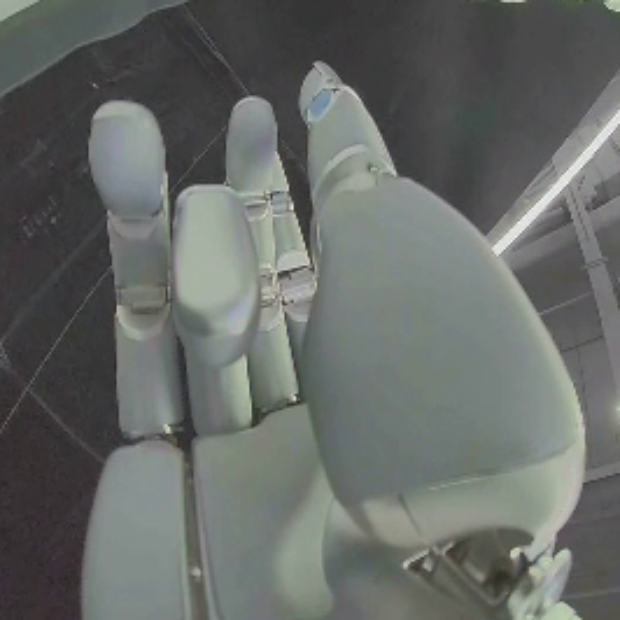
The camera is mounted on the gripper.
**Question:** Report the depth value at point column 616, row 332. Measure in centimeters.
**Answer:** 141.5

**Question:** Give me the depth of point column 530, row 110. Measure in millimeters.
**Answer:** 927

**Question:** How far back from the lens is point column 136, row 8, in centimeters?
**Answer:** 23.2

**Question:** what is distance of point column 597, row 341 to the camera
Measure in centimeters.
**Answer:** 196.4

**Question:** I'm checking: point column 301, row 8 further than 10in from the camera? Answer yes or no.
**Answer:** Yes

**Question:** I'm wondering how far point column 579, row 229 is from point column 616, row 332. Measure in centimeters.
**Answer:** 93.5

